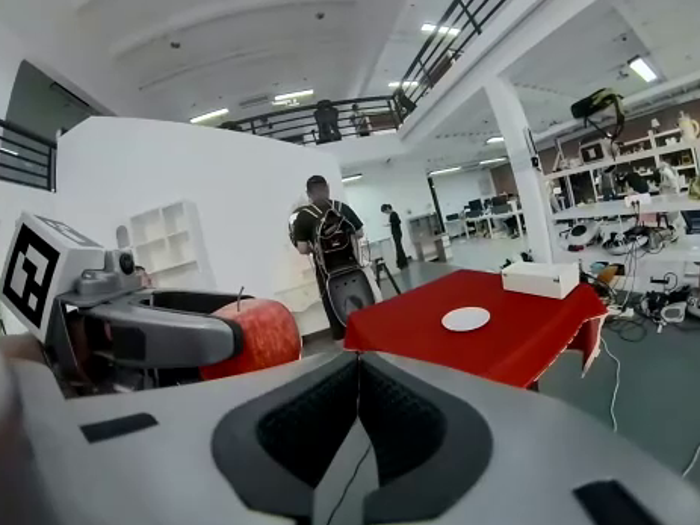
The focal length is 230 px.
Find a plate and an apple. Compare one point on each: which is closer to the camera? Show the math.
Plate: pixel (464, 316), depth ~ 70.6 cm
Apple: pixel (263, 332), depth ~ 15.1 cm
Comparison: 15.1 < 70.6
Answer: apple
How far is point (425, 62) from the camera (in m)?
3.181
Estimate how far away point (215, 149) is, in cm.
222.0
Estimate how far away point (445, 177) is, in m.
6.490
